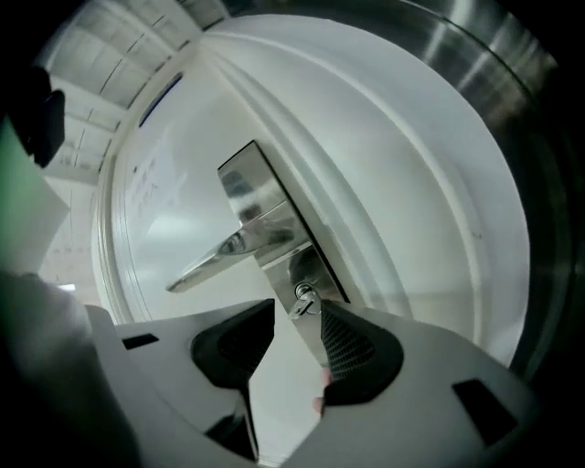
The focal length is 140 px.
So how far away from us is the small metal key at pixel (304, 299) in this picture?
approximately 13.8 centimetres
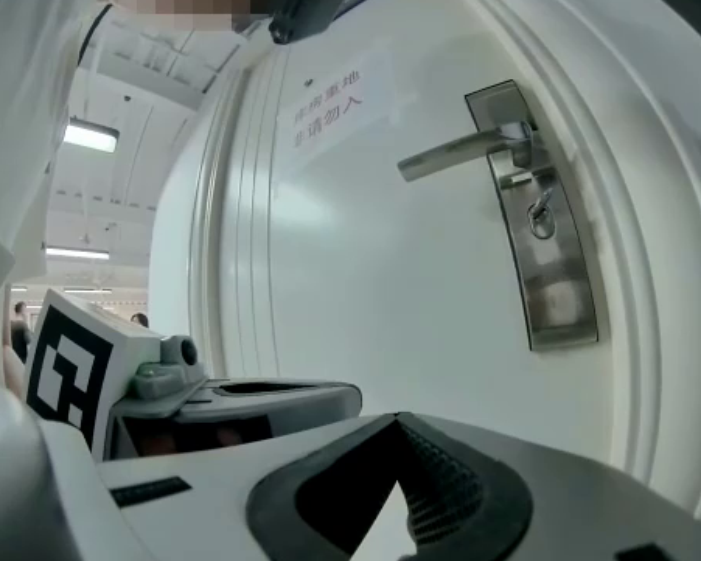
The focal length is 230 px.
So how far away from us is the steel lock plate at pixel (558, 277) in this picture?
approximately 16.7 centimetres
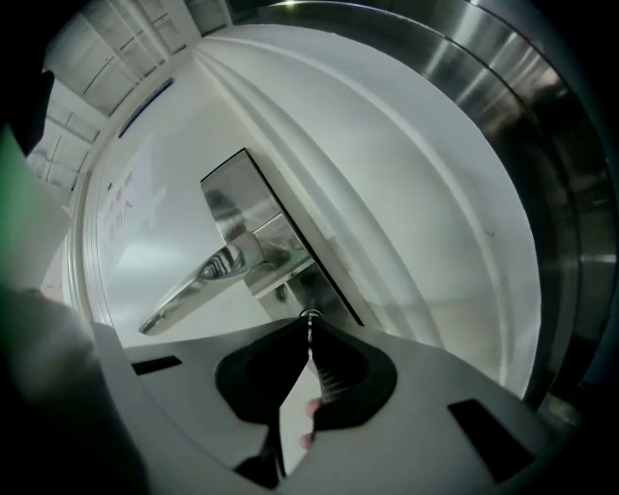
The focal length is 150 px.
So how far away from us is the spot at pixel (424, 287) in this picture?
approximately 9.3 centimetres
